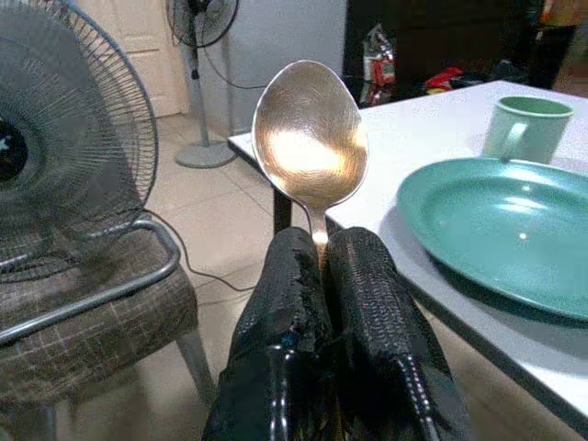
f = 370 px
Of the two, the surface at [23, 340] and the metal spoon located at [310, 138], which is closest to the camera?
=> metal spoon located at [310, 138]
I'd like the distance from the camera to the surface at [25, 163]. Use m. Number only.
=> 0.514
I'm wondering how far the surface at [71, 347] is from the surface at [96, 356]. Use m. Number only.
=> 0.047
